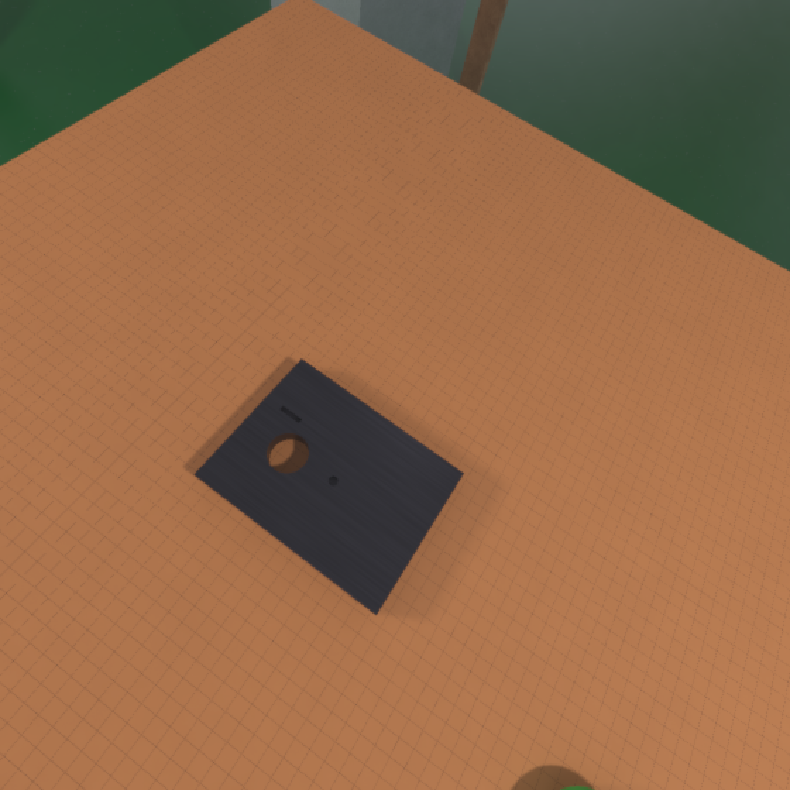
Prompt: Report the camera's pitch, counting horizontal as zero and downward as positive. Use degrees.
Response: 66

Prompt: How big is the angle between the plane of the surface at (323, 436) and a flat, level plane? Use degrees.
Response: 0

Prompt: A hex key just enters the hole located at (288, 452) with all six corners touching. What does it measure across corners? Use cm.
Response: 3.2

